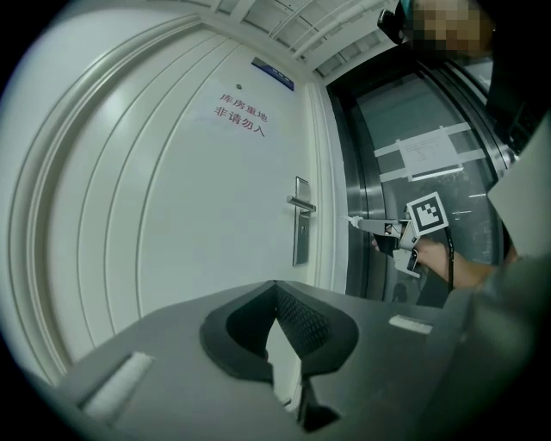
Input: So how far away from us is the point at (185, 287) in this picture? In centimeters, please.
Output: roughly 23.4 cm
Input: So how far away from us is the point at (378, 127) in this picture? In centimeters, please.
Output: roughly 61.6 cm
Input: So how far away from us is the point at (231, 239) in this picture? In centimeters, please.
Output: roughly 31.2 cm
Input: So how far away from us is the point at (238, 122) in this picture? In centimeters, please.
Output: roughly 35.4 cm
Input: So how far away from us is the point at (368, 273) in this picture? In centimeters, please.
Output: roughly 57.9 cm
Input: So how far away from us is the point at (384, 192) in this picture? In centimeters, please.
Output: roughly 58.4 cm
